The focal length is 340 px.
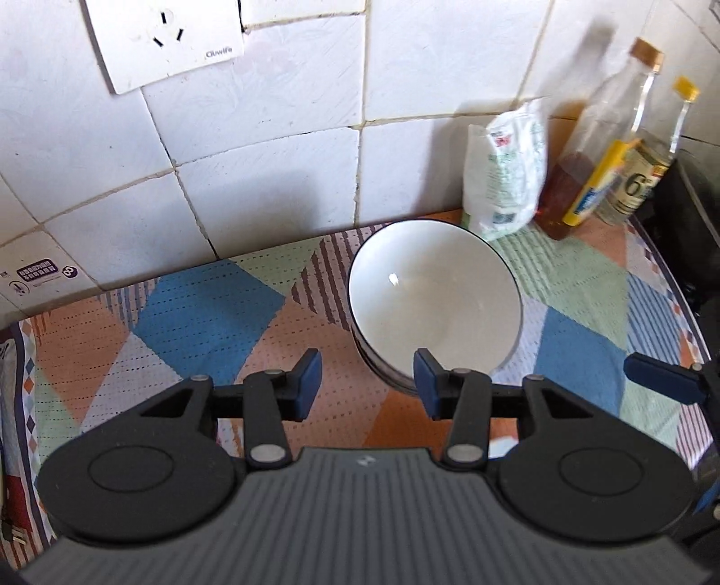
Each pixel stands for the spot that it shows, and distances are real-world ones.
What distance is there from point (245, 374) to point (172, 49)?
10.07 inches

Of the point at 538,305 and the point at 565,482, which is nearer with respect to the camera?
the point at 565,482

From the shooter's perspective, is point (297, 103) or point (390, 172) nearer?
point (297, 103)

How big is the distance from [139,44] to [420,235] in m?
0.23

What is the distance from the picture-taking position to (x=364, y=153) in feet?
0.91

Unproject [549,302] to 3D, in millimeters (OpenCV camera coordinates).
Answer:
(200, 25, 326)

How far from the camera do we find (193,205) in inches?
10.38

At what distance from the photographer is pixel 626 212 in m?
0.37

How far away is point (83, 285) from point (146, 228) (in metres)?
0.12

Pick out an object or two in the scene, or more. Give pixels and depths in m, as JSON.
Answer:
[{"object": "patterned mat", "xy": [216, 311], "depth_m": 0.298}]

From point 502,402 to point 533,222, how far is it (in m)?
0.36

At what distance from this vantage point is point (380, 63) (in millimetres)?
205

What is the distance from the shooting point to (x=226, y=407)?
0.09 metres

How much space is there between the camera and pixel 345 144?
0.869ft

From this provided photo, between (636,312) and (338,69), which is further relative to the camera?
(636,312)

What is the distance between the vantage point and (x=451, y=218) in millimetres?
370

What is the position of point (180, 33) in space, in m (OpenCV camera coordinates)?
(-0.108, -0.143, 0.135)

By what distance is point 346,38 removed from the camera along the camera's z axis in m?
0.18
